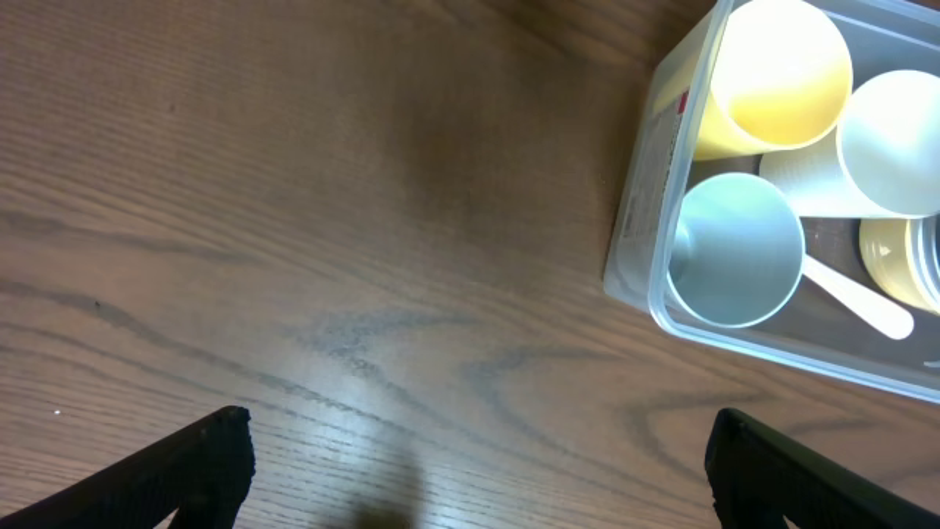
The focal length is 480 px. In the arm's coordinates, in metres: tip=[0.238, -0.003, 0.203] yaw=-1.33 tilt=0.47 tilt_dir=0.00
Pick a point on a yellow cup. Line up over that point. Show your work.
Yellow cup: at (782, 75)
Spot straight below the gripper: (432, 317)
Offset right in the picture ~ 0.185 m
Offset up in the picture ~ 0.139 m
Picture right, in the arm's axes = (cos(yaw), sin(yaw)) = (cos(-1.33), sin(-1.33)) = (0.238, -0.971)
Picture up, in the arm's axes = (-sin(yaw), cos(yaw)) = (0.971, 0.238)
Move = offset right * picture right + offset up * picture up = 0.185 * (0.238, -0.971) + 0.139 * (0.971, 0.238) = (0.179, -0.147) m
New position = tip + move = (0.238, -0.003) + (0.179, -0.147) = (0.417, -0.150) m
Length of the move = sqrt(0.179**2 + (-0.147)**2) = 0.232 m
Lined up before moving (within 0.02 m)? 0.232 >= 0.02, so no
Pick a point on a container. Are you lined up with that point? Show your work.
Container: at (814, 338)
Spot straight below the gripper: (432, 317)
Offset right in the picture ~ 0.267 m
Offset up in the picture ~ -0.016 m
Picture right, in the arm's axes = (cos(yaw), sin(yaw)) = (cos(-1.33), sin(-1.33)) = (0.238, -0.971)
Picture up, in the arm's axes = (-sin(yaw), cos(yaw)) = (0.971, 0.238)
Move = offset right * picture right + offset up * picture up = 0.267 * (0.238, -0.971) + (-0.016) * (0.971, 0.238) = (0.048, -0.263) m
New position = tip + move = (0.238, -0.003) + (0.048, -0.263) = (0.286, -0.266) m
Length of the move = sqrt(0.048**2 + (-0.263)**2) = 0.267 m
Lined up (within 0.02 m)? 0.267 >= 0.02, so no
